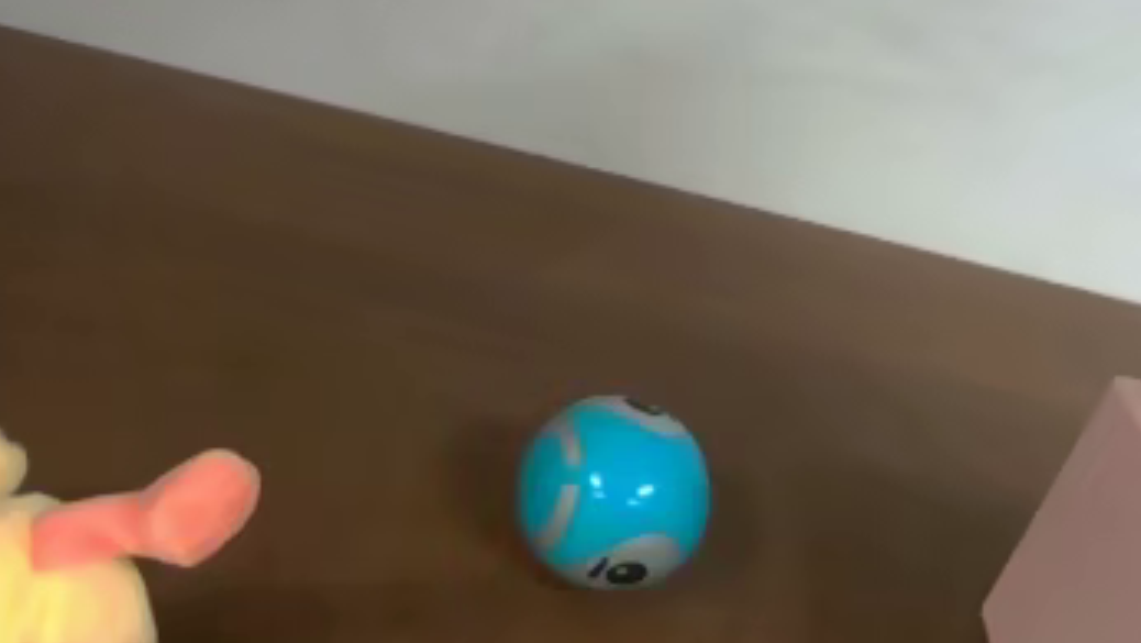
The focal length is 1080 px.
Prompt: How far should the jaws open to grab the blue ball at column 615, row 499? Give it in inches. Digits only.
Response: 2.2

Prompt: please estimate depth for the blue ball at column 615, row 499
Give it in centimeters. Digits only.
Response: 31.0

